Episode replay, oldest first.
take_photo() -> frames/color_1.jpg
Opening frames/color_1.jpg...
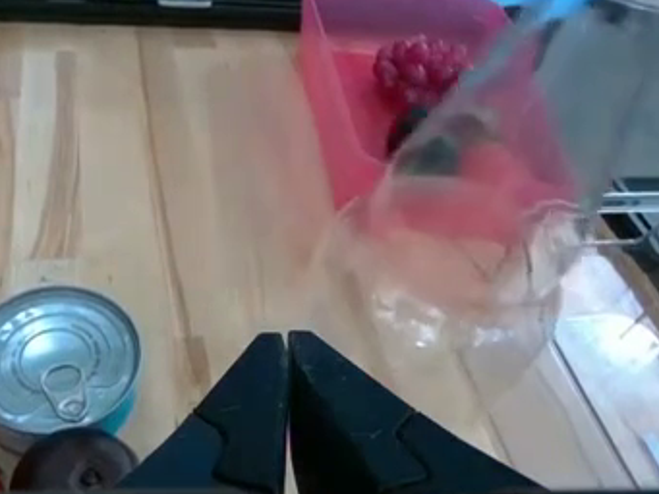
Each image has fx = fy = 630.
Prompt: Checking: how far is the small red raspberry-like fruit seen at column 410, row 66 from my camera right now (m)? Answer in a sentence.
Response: Measured from the camera, the small red raspberry-like fruit seen at column 410, row 66 is 0.547 meters away.

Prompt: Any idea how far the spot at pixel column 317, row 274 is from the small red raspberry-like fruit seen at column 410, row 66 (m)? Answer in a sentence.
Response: The distance separating the spot at pixel column 317, row 274 and the small red raspberry-like fruit seen at column 410, row 66 is roughly 0.225 meters.

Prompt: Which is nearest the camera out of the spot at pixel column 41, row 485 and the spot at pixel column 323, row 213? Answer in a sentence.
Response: Between the spot at pixel column 41, row 485 and the spot at pixel column 323, row 213, the one closer to the camera is the spot at pixel column 41, row 485.

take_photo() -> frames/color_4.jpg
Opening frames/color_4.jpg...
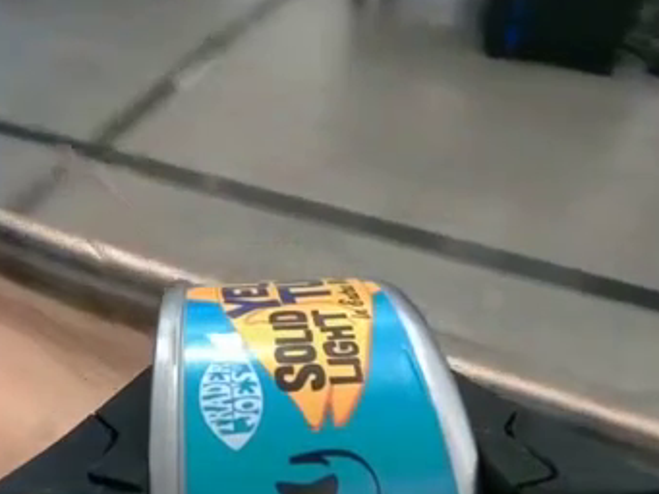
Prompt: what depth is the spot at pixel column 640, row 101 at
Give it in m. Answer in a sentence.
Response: The z-distance from the camera to the spot at pixel column 640, row 101 is 2.297 meters.

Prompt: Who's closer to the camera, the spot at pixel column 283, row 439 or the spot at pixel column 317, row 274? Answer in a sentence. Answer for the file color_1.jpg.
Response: For the spot at pixel column 283, row 439 versus the spot at pixel column 317, row 274, closer to the camera is the spot at pixel column 283, row 439.

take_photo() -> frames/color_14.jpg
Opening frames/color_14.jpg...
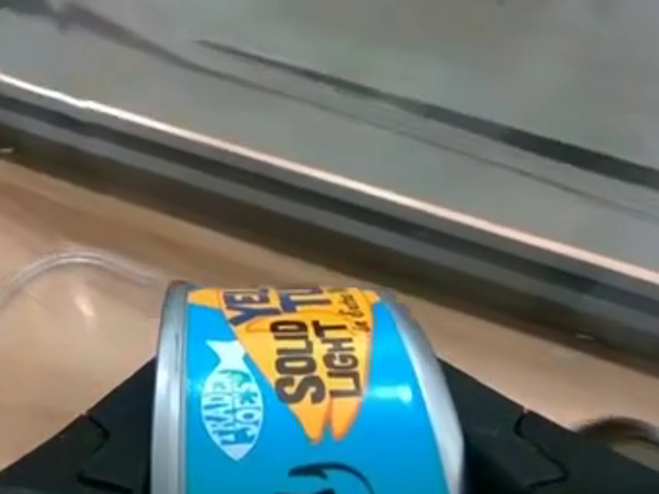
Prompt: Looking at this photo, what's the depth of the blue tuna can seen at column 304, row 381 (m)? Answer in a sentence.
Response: Seen from the camera, the blue tuna can seen at column 304, row 381 lies at a depth of 0.077 meters.

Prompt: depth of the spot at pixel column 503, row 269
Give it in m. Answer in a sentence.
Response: In this image, the depth of the spot at pixel column 503, row 269 is roughly 0.204 meters.

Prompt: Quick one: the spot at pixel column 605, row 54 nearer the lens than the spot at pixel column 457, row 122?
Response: no

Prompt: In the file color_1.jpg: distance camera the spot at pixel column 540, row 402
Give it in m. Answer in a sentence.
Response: From the lens, the spot at pixel column 540, row 402 is about 0.398 meters away.

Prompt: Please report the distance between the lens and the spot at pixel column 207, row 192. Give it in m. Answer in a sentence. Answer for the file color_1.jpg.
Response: Measured from the camera, the spot at pixel column 207, row 192 is 0.447 meters away.

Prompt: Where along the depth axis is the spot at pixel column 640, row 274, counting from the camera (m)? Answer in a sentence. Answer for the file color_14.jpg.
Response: Along the camera's viewing axis, the spot at pixel column 640, row 274 is 0.208 meters out.

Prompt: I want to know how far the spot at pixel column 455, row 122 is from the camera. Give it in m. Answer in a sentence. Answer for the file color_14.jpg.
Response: In camera coordinates, the spot at pixel column 455, row 122 has a depth of 1.615 meters.

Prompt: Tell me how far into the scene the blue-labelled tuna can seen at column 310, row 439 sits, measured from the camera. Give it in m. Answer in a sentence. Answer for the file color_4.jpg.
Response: The camera's distance to the blue-labelled tuna can seen at column 310, row 439 comes out to 0.074 meters.

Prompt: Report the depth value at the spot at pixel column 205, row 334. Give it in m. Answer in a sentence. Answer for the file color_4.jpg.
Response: The camera is separated from the spot at pixel column 205, row 334 by 0.086 meters.

